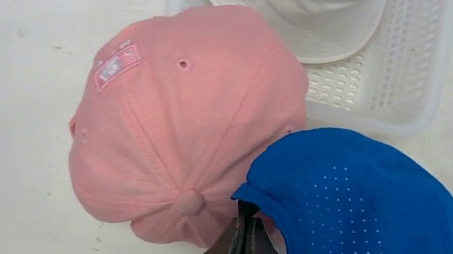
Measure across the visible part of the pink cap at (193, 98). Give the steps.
True size ≈ 16.2 cm
Opposite edges: (99, 219), (259, 15)
Size in the image = √((259 - 99)² + (219 - 15)²) = 259 px
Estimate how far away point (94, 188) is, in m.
0.213
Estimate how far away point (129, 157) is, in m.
0.199
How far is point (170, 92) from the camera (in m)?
0.197
